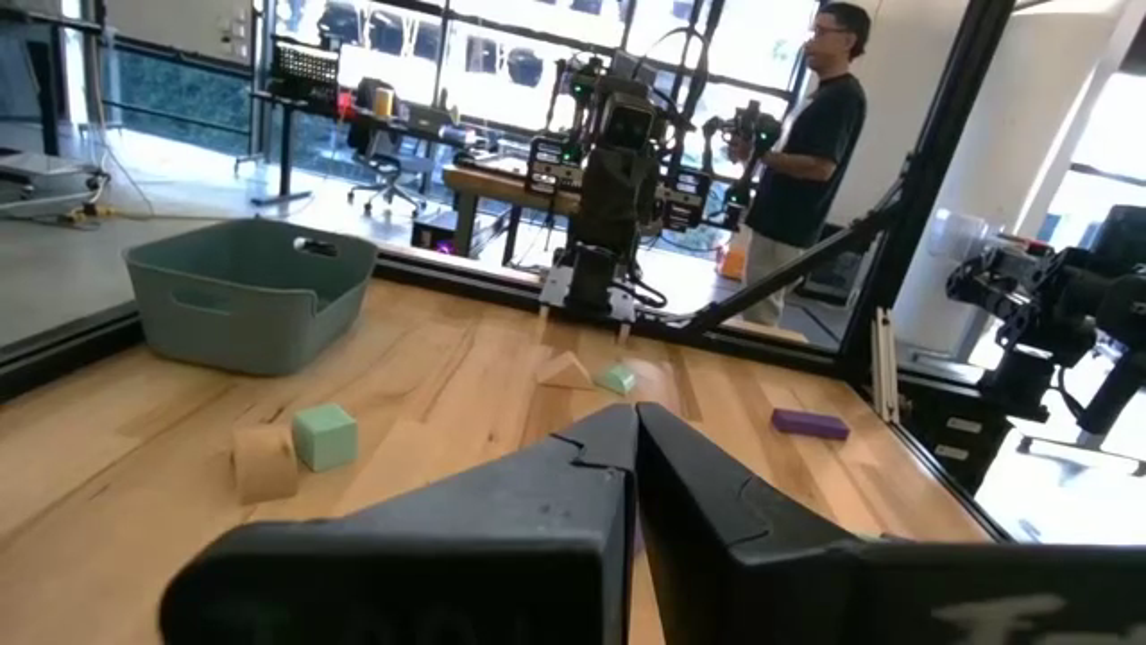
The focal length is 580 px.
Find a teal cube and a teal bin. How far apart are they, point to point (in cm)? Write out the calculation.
Teal cube: at (324, 427), depth ~ 36.9 cm
Teal bin: at (224, 316), depth ~ 43.2 cm
Offset in the image plane ~ 12.6 cm
Depth offset = 43.2 - 36.9 = 6.3 cm
Total distance = sqrt(offset in the image plane**2 + depth offset**2) = sqrt(12.6**2 + 6.3**2) = 14.1 cm
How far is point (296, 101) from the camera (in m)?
4.086
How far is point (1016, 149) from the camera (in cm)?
347.7
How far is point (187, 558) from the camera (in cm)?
28.8
